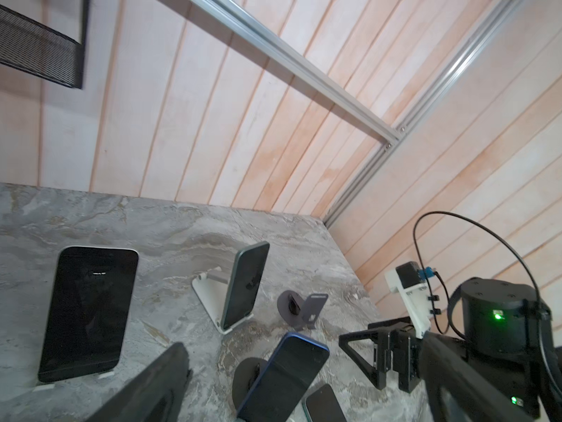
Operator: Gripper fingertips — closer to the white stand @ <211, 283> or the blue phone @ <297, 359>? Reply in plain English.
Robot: closer: the blue phone
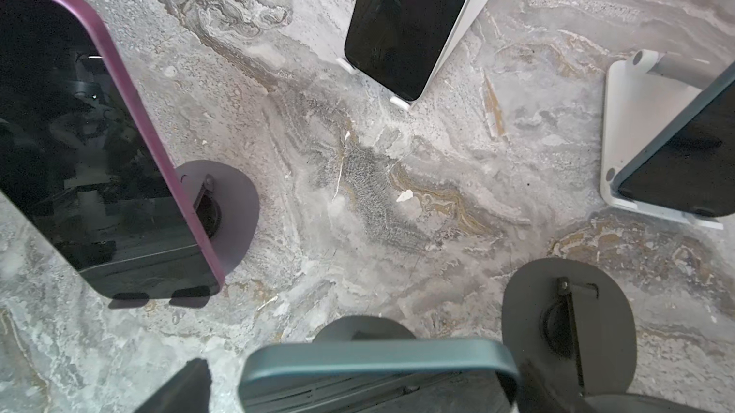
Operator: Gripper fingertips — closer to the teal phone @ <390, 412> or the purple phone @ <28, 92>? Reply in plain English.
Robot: closer: the teal phone
